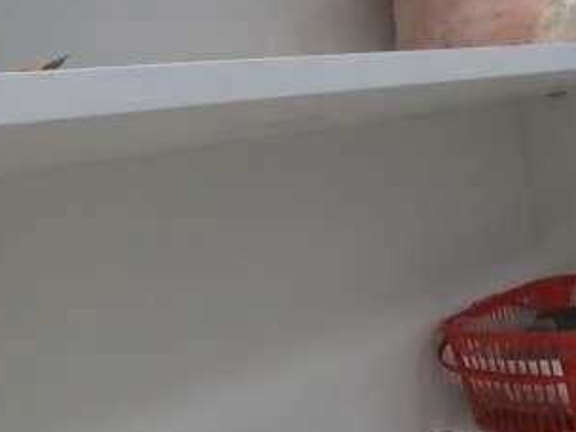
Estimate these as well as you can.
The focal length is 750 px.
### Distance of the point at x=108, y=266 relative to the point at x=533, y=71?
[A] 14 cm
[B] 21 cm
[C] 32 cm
C

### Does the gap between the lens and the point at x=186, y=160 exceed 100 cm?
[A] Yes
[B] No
B

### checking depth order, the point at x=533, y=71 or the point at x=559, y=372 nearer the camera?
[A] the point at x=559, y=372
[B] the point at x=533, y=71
B

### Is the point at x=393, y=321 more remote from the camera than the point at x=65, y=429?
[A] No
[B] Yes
B

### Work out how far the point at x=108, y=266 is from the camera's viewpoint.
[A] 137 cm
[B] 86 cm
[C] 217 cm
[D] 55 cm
D

